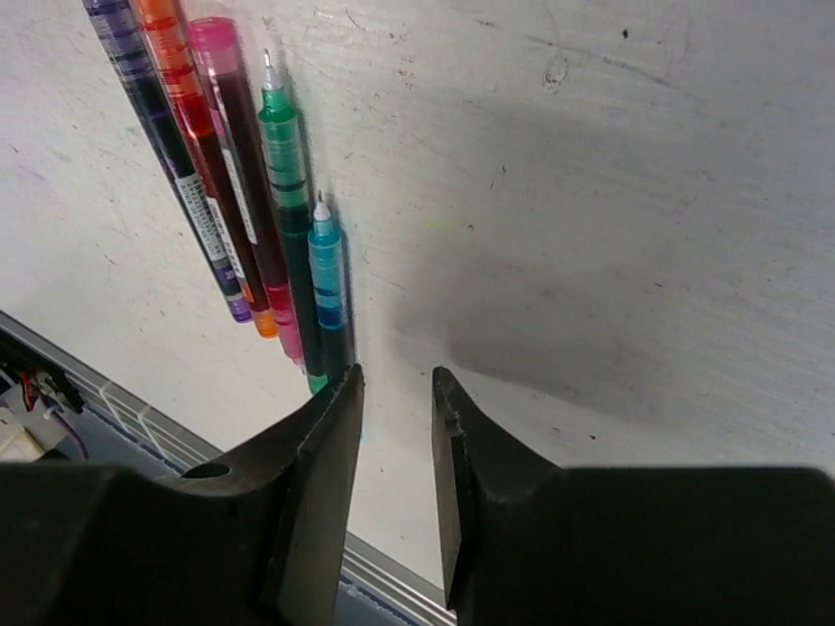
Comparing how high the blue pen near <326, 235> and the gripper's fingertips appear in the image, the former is higher.
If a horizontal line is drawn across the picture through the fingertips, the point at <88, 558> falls below it.
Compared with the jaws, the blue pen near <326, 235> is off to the left.
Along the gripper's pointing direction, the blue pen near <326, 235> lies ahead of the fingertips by 0.025m.
